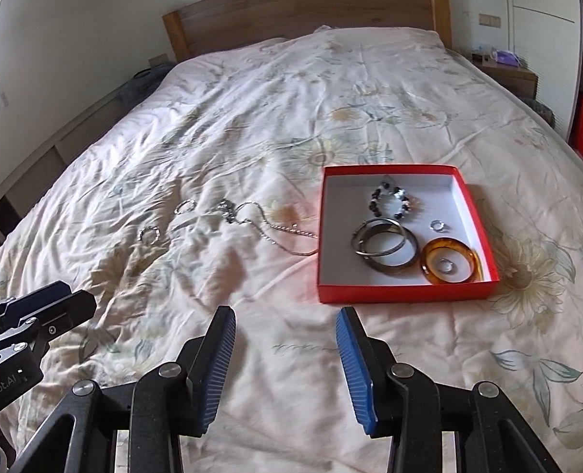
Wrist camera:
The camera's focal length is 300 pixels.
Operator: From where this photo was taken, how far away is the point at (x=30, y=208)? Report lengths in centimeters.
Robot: 116.4
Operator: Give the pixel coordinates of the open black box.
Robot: open black box not visible
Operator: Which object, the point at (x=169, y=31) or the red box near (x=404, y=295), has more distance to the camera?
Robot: point at (x=169, y=31)
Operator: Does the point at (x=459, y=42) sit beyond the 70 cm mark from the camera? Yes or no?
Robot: yes
